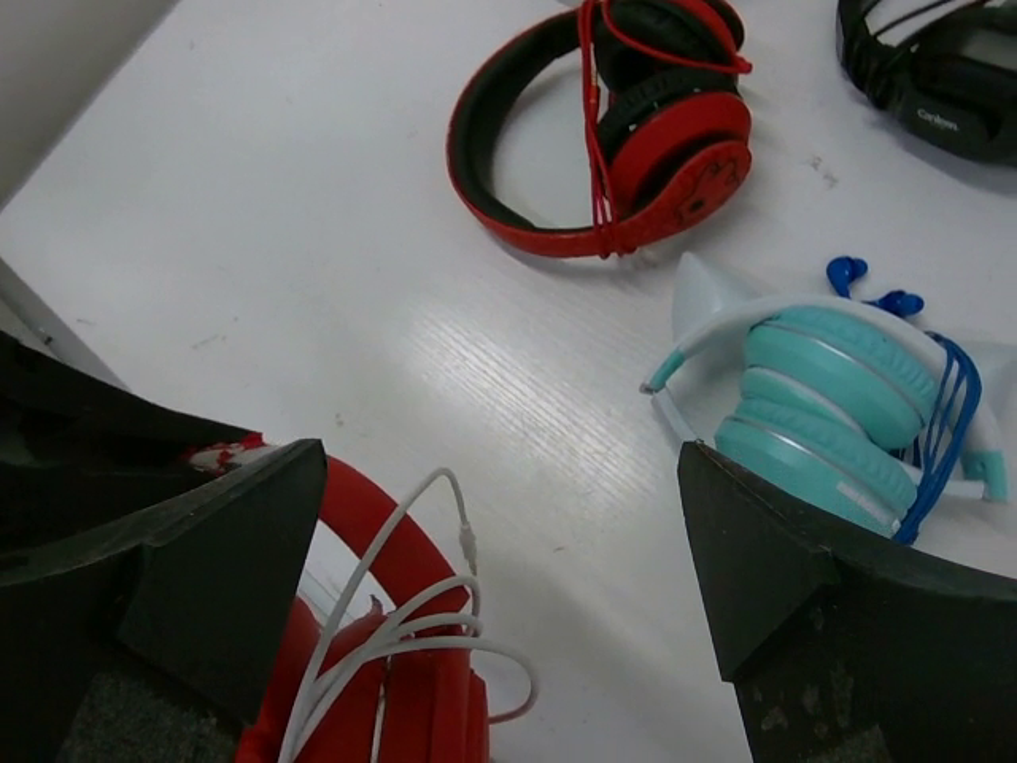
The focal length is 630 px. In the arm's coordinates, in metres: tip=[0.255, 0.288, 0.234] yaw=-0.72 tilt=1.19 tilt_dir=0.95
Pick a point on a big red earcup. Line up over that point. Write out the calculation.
Big red earcup: pixel (687, 110)
Going straight down, the gripper lands at: (609, 525)
Gap right in the picture ≈ 0.058 m
Gap up in the picture ≈ 0.193 m
Picture right, in the arm's axes = (cos(yaw), sin(yaw)) = (cos(-0.72), sin(-0.72)) = (0.752, -0.659)
Picture up, in the arm's axes = (-sin(yaw), cos(yaw)) = (0.659, 0.752)
Move = gap right × picture right + gap up × picture up = 0.058 × (0.752, -0.659) + 0.193 × (0.659, 0.752) = (0.171, 0.107) m
New position = tip + move = (0.255, 0.288) + (0.171, 0.107) = (0.426, 0.395) m
Length of the move = √(0.171² + 0.107²) = 0.202 m
Already lined up (within 0.02 m)? 0.202 ≥ 0.02, so no
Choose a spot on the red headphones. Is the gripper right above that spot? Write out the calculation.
Red headphones: pixel (669, 142)
Going straight down, the gripper lands at: (609, 525)
Gap right in the picture ≈ 0.049 m
Gap up in the picture ≈ 0.181 m
Picture right, in the arm's axes = (cos(yaw), sin(yaw)) = (cos(-0.72), sin(-0.72)) = (0.752, -0.659)
Picture up, in the arm's axes = (-sin(yaw), cos(yaw)) = (0.659, 0.752)
Move = gap right × picture right + gap up × picture up = 0.049 × (0.752, -0.659) + 0.181 × (0.659, 0.752) = (0.156, 0.104) m
New position = tip + move = (0.255, 0.288) + (0.156, 0.104) = (0.411, 0.392) m
Length of the move = √(0.156² + 0.104²) = 0.187 m
Lined up (within 0.02 m)? 0.187 ≥ 0.02, so no
